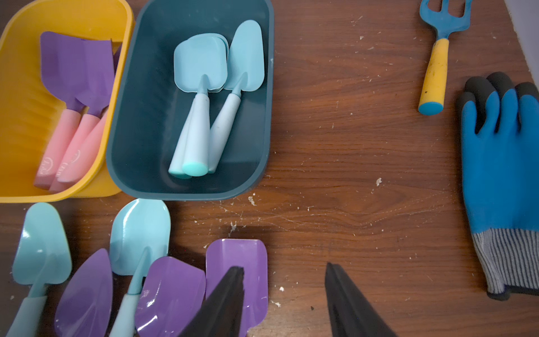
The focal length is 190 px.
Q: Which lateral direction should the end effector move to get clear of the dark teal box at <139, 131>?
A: right
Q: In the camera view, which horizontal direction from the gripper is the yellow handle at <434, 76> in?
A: right
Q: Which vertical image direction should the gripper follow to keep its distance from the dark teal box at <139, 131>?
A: down
